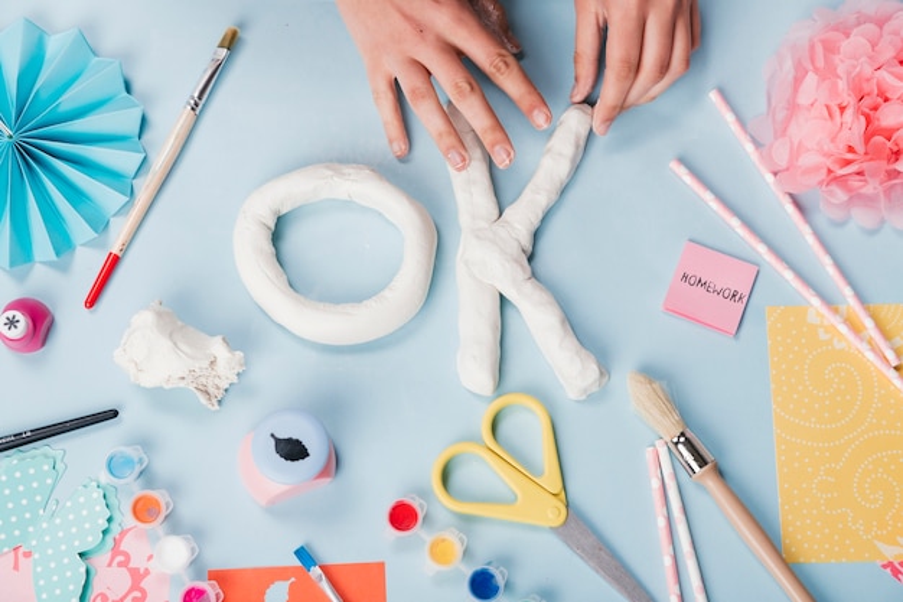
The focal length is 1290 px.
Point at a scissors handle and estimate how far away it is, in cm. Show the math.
Pixel: (514, 474)
Edges: (462, 442), (566, 517)
Size in the image = sqrt((566 - 462)**2 + (517 - 442)**2) = 128 px
Actual size ~ 7.5 cm
Depth = focal length * actual size / size in the image = 1290 * 7.5 / 128 = 75.6 cm
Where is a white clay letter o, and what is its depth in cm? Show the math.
Pixel: (333, 313)
Edges: (235, 224), (429, 285)
Size in the image = sqrt((429 - 235)**2 + (285 - 224)**2) = 203 px
Actual size ~ 12.2 cm
Depth = focal length * actual size / size in the image = 1290 * 12.2 / 203 = 77.5 cm
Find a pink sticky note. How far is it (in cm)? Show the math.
Pixel: (710, 288)
Edges: (675, 270), (745, 306)
Size in the image = sqrt((745 - 675)**2 + (306 - 270)**2) = 79 px
Actual size ~ 4.8 cm
Depth = focal length * actual size / size in the image = 1290 * 4.8 / 79 = 78.4 cm
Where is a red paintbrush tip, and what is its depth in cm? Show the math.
Pixel: (101, 279)
Edges: (85, 308), (114, 253)
Size in the image = sqrt((114 - 85)**2 + (308 - 253)**2) = 62 px
Actual size ~ 3.8 cm
Depth = focal length * actual size / size in the image = 1290 * 3.8 / 62 = 79.1 cm
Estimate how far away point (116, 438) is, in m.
0.777
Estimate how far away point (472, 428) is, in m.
0.778
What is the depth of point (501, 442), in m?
0.775
